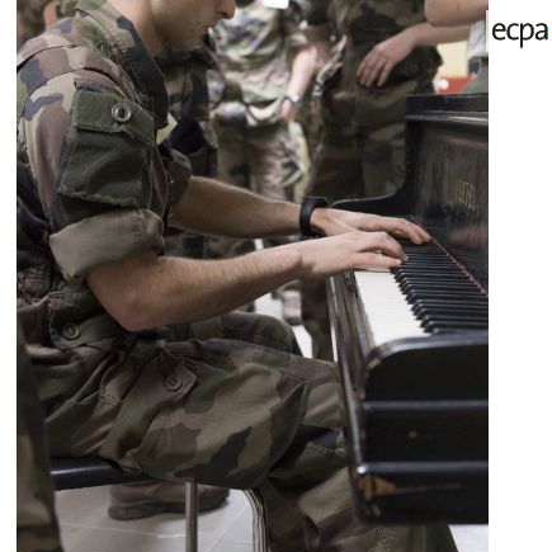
How far does the camera sit from the piano keyboard?
Answer: Approx. 2.41 m
